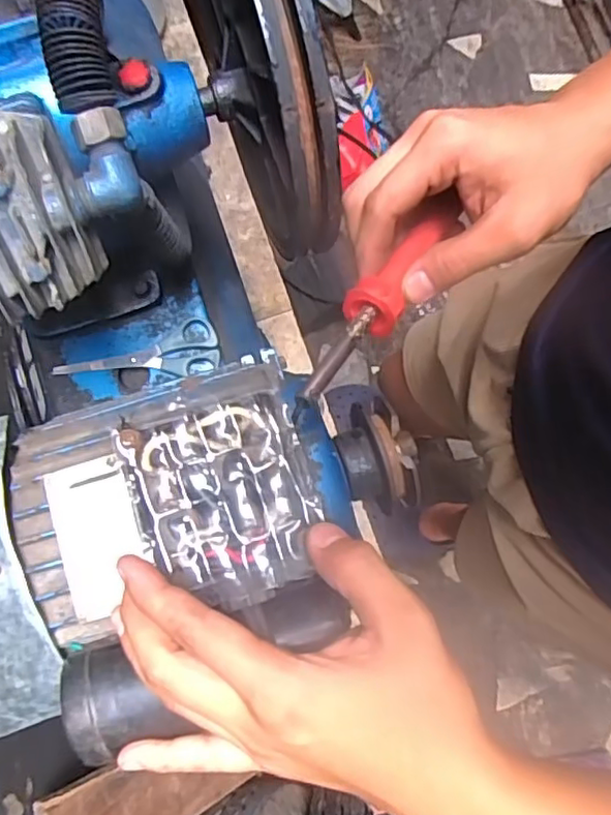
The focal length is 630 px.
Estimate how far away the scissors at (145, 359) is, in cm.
56.2
